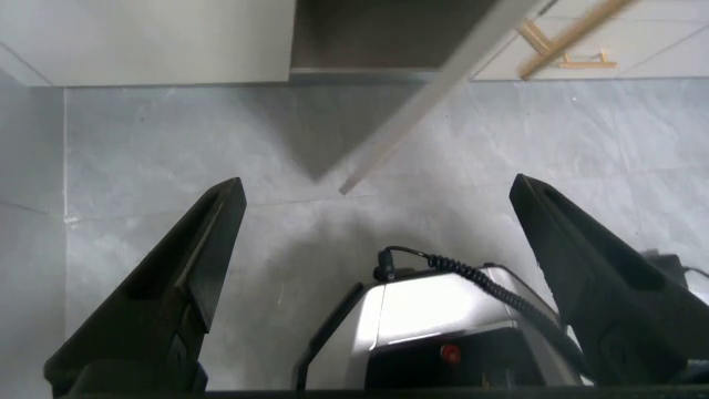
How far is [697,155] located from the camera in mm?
1068

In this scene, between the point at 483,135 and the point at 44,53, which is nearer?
the point at 44,53

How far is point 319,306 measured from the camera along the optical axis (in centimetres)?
76.9

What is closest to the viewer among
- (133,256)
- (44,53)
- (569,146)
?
(44,53)

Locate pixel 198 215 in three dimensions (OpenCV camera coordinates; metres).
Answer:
(-0.057, 0.004, 0.134)

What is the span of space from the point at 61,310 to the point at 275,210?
0.43 m

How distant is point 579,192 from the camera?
3.134 ft

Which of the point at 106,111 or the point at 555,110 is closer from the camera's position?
the point at 106,111

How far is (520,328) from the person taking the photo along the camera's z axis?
0.58 m

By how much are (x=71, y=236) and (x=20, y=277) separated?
131 mm

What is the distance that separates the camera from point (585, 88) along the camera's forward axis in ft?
3.33

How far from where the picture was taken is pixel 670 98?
42.75 inches

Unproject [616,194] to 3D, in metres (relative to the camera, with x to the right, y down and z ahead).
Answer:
(0.730, -0.025, 0.979)

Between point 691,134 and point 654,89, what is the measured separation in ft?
0.59

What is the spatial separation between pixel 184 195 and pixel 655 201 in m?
1.23

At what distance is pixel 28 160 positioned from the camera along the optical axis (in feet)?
1.97

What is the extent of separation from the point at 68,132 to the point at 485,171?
92.2 cm

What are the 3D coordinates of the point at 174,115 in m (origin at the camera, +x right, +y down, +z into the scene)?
(-0.374, -0.185, 0.758)

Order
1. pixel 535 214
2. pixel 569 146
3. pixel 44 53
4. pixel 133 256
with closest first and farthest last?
pixel 535 214 < pixel 44 53 < pixel 133 256 < pixel 569 146

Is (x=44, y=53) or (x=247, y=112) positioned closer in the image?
(x=44, y=53)

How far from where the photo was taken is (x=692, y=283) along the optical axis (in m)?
0.95

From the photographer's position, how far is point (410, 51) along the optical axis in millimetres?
763

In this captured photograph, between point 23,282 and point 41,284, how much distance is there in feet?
0.13
